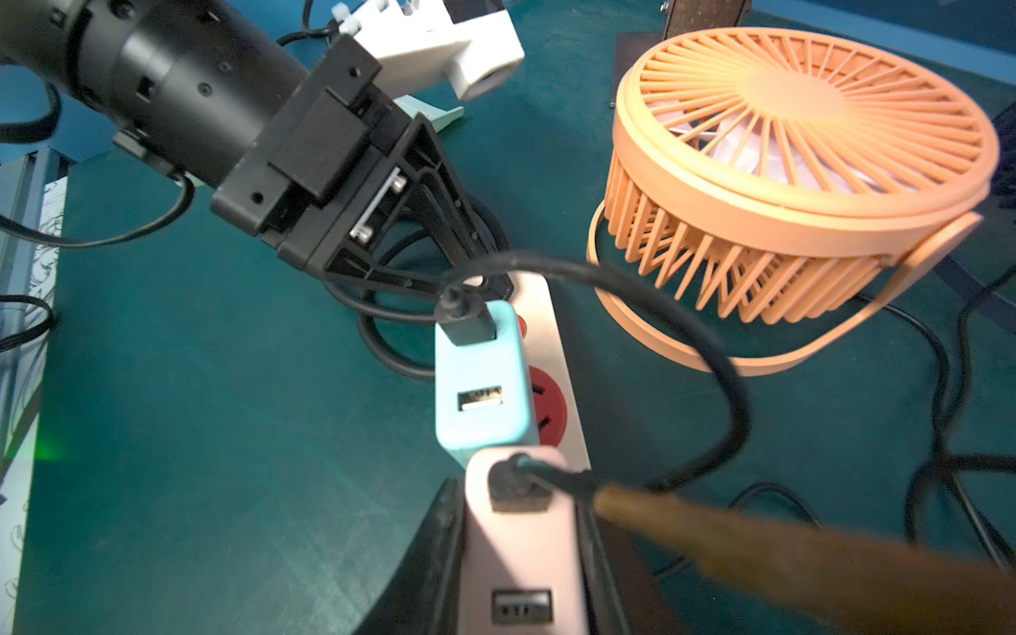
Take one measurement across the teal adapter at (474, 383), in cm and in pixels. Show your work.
Real span ≈ 2.5 cm
Endpoints: (435, 390), (528, 375)
Span in the image = sqrt((528 - 435)^2 + (390 - 375)^2) = 94 px
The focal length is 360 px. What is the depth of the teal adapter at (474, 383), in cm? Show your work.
Distance = focal length * real span / span in the image = 360 * 2.5 / 94 = 9.6 cm
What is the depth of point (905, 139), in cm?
13.7
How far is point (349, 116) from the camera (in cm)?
13.1
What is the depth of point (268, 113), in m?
0.14
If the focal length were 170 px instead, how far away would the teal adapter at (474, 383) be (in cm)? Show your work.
Distance = focal length * real span / span in the image = 170 * 2.5 / 94 = 4.5 cm
